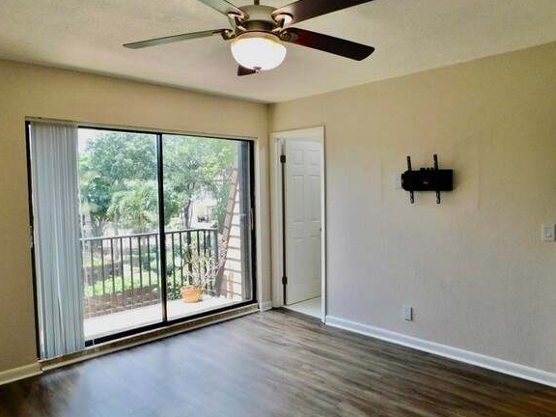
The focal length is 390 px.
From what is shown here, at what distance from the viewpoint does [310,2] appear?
1.56 metres

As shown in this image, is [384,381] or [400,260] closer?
[384,381]

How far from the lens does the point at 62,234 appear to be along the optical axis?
3.36 meters

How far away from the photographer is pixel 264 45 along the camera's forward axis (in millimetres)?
1746

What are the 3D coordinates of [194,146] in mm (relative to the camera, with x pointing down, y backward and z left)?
(-697, -4367, 934)

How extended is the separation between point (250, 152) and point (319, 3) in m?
3.35

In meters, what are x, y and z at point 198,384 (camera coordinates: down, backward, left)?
(1.36, -3.00, 0.61)

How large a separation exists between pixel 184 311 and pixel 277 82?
271 centimetres

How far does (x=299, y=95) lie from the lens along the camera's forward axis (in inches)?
171

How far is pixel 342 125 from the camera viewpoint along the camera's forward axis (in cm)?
409

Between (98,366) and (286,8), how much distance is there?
3.23 meters

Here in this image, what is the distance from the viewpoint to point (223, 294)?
4.82 meters

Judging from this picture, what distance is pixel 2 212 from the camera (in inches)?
122

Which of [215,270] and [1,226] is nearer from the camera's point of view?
[1,226]

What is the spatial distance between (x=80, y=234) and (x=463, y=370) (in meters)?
3.49

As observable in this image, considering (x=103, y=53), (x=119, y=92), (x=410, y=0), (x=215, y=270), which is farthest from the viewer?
(x=215, y=270)

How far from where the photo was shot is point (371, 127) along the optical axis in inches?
151

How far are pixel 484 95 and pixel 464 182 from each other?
0.72m

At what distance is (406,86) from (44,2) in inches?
112

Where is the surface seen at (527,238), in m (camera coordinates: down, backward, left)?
(0.23, -2.93, -1.91)

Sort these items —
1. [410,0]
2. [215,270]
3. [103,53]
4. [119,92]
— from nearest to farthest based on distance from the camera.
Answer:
[410,0] → [103,53] → [119,92] → [215,270]

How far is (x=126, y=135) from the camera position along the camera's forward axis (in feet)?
12.6

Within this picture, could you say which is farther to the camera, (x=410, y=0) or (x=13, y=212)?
(x=13, y=212)
